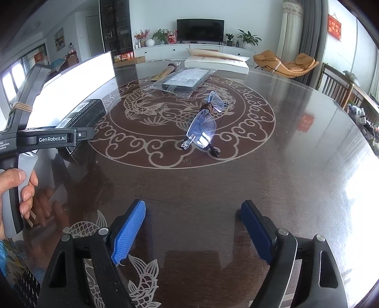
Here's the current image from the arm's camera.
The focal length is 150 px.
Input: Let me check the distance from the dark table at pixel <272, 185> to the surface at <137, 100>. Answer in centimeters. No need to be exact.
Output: 26 cm
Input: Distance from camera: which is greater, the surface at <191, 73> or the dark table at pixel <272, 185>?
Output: the surface at <191, 73>
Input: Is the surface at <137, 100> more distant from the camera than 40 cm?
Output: no
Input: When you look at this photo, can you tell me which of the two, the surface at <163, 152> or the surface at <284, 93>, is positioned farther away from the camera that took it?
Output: the surface at <284, 93>
